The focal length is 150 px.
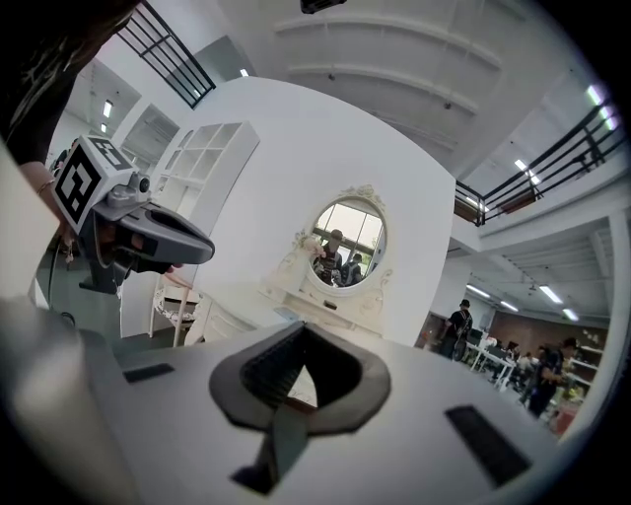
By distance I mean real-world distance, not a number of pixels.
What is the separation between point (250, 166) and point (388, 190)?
1.06 meters

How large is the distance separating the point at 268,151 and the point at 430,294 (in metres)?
1.56

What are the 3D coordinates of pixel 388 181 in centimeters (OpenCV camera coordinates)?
(51.6, -46.1, 85.9)

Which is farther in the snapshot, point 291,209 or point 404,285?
point 291,209

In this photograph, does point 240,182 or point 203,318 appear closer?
point 203,318

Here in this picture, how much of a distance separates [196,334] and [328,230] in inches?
35.10

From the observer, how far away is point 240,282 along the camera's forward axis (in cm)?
95.4

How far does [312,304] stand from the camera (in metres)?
0.74

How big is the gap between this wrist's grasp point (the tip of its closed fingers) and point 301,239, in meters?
0.71

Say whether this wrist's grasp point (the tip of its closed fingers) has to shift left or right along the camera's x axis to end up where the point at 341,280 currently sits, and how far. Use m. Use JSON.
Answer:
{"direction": "right", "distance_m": 0.190}

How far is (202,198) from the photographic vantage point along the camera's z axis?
0.89 metres

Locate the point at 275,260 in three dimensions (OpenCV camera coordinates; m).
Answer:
(-0.221, 0.056, 0.928)

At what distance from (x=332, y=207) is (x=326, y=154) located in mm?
425

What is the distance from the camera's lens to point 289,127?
1059 mm

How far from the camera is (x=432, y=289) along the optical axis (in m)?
0.75

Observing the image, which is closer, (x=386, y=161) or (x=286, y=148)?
(x=386, y=161)

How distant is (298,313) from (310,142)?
1.19 metres

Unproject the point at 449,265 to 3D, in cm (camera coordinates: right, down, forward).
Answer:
(304.9, 30.2, 257.0)

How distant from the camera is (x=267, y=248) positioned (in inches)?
37.46

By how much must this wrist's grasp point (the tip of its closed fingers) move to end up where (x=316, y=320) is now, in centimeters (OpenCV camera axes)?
(4.0, 29.4, 61.2)

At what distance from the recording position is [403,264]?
78.8 cm

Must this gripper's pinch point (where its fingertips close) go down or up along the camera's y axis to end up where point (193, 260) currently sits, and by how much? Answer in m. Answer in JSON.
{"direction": "up", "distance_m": 0.043}

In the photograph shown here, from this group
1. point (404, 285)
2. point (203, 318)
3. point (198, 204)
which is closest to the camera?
point (203, 318)

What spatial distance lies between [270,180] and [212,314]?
93.0cm

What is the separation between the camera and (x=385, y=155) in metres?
0.89

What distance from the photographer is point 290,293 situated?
764 millimetres

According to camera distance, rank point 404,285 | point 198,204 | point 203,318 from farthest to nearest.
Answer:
point 198,204, point 404,285, point 203,318
